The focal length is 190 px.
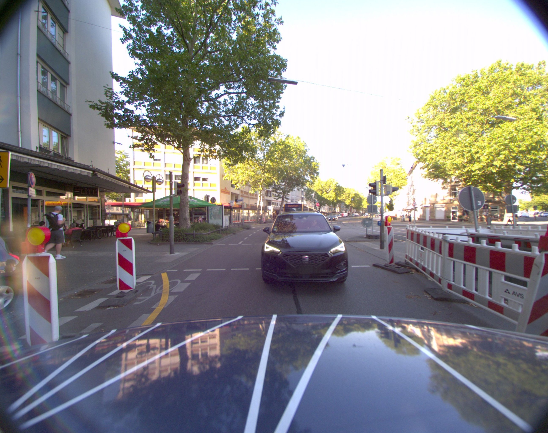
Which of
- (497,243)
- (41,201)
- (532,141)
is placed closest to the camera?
(497,243)

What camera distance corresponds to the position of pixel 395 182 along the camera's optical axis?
49396 millimetres

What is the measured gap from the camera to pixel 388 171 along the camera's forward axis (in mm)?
51210

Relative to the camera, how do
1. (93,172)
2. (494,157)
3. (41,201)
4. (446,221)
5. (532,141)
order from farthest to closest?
(446,221), (494,157), (532,141), (41,201), (93,172)

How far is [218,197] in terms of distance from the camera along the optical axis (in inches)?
1277

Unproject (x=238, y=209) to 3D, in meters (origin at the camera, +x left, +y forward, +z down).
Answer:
(7.70, 40.37, -1.87)

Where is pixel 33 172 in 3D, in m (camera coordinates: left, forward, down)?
(10.44, 8.31, -1.98)

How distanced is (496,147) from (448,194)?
2209 cm

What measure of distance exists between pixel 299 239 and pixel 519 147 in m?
32.2

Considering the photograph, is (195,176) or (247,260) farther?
(195,176)

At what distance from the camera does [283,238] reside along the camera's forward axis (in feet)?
15.4

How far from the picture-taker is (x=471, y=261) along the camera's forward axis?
2884mm

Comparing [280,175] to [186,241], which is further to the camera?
[280,175]

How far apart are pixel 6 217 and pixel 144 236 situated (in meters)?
7.58

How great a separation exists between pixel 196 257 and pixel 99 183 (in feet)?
29.4

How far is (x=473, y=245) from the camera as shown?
4009mm

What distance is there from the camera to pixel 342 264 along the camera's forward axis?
356cm

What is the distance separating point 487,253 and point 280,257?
307 centimetres

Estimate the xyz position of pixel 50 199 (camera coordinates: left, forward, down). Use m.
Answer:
(12.75, 10.91, -1.10)

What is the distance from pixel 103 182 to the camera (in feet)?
36.4

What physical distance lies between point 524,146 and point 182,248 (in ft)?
120

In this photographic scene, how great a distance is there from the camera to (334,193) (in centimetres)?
7779

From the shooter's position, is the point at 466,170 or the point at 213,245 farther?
the point at 466,170
